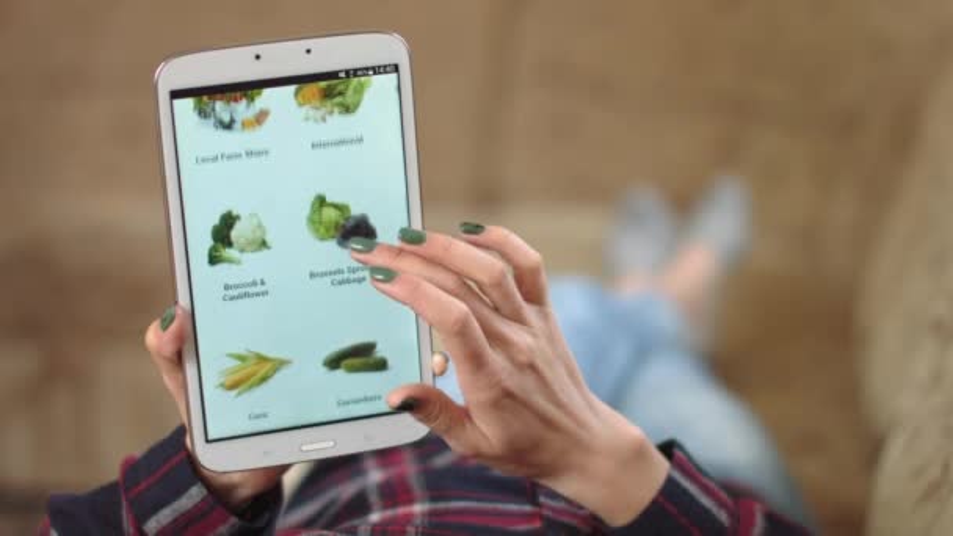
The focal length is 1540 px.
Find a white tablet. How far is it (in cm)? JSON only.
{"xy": [290, 243], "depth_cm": 76.3}
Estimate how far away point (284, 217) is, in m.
0.760
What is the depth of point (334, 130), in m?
0.758
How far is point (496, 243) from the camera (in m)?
0.711
